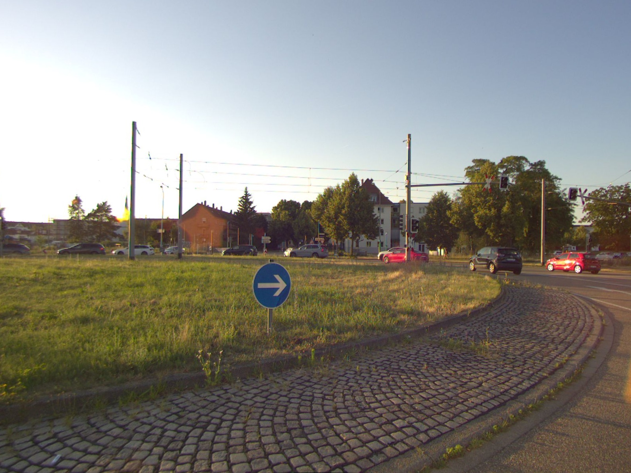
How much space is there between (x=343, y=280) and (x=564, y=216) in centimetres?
5858

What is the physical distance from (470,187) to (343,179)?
20.2 meters

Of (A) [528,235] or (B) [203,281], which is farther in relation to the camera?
(A) [528,235]

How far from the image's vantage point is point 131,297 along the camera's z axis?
744 centimetres

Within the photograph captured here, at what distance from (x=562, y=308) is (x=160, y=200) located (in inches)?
2403

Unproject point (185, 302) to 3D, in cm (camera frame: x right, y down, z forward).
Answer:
(-234, 115, 696)

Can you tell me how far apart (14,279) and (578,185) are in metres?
35.4

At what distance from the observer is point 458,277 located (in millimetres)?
13928

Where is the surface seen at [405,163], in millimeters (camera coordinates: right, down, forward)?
(6076, -4729, 26230)

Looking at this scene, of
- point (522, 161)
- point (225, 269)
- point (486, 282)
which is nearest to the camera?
point (486, 282)

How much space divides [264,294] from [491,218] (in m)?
44.1

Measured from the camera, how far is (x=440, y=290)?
10.1 metres

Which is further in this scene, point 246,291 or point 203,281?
point 203,281

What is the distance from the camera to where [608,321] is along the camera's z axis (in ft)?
24.9

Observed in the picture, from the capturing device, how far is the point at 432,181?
2685 centimetres

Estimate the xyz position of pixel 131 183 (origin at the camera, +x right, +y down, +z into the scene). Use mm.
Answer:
(-11582, -3187, 24432)

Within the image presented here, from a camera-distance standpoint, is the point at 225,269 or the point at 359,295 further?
the point at 225,269

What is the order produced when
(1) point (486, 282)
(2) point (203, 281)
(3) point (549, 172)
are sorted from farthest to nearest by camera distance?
(3) point (549, 172), (1) point (486, 282), (2) point (203, 281)

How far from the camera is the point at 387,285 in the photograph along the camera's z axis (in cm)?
1092

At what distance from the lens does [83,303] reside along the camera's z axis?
21.1 ft

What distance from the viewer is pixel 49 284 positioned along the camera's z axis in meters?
9.28

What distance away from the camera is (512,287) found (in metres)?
12.6

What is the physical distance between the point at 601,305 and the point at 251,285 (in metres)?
9.29
